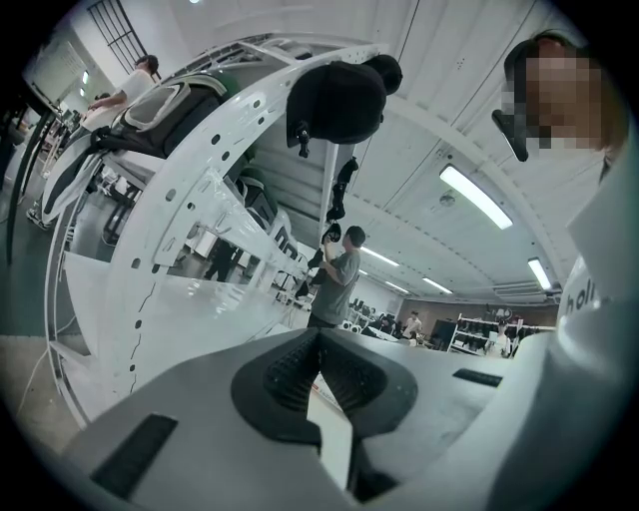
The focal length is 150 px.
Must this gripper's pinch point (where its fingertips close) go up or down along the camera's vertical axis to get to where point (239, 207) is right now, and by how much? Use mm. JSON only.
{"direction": "up", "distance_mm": 113}

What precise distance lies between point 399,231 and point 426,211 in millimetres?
893

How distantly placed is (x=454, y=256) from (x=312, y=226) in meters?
3.532

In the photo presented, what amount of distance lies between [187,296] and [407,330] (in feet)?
15.250

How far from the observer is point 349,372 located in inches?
2.90

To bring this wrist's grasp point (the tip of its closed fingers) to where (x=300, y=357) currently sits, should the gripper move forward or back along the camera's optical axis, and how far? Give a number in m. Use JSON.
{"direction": "back", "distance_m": 0.028}

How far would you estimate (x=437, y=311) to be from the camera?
4242 mm

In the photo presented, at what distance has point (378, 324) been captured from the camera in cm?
367.0

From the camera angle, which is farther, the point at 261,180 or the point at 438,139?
the point at 438,139

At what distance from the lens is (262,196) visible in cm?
49.3

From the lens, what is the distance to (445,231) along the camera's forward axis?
2.328m

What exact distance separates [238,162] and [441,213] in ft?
9.318

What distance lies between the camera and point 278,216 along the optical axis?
76.3 centimetres

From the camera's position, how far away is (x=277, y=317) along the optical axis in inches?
43.16

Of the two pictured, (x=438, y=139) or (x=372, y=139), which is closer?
(x=438, y=139)

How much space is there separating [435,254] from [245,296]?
3926mm

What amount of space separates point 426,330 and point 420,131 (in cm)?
544.7

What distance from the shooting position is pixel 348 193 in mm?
2781

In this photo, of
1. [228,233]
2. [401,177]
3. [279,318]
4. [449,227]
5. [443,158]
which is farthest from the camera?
[449,227]

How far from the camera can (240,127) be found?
10.9 centimetres

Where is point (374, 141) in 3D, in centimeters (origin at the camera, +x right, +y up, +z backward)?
(70.4, 144.4, -158.4)

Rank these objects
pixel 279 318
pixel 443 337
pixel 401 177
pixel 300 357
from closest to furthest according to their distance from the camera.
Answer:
1. pixel 300 357
2. pixel 279 318
3. pixel 401 177
4. pixel 443 337

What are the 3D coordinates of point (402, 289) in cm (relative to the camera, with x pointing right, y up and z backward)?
(280.6, -118.7, -462.6)

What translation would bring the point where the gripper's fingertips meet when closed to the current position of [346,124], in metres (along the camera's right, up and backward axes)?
(0.035, 0.256, -0.079)

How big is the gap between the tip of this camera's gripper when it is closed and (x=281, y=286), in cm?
285.4

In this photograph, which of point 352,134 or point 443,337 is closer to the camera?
point 352,134

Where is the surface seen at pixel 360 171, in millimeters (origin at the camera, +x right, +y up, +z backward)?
(654, 1319, -2152)
